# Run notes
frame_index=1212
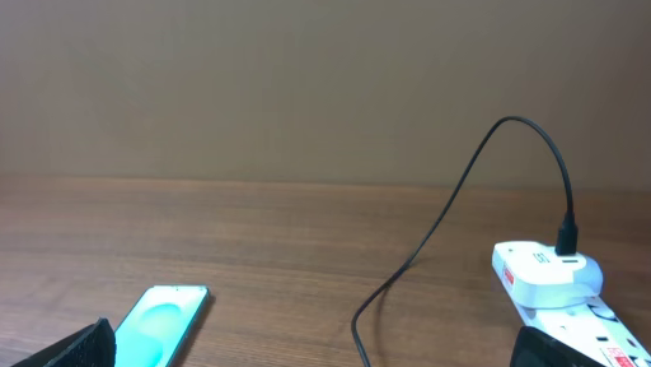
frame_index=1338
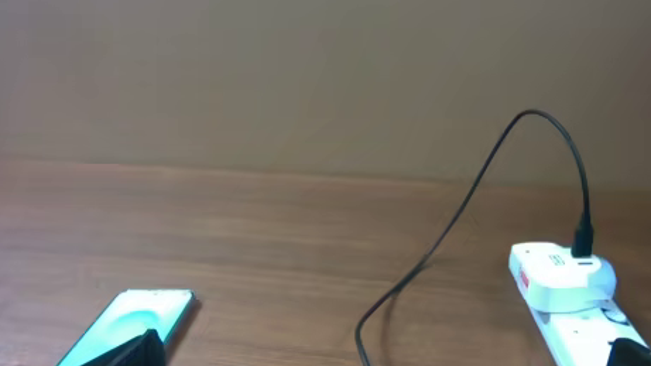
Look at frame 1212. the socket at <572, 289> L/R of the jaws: right
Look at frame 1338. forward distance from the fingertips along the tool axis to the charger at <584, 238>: 0.242 meters
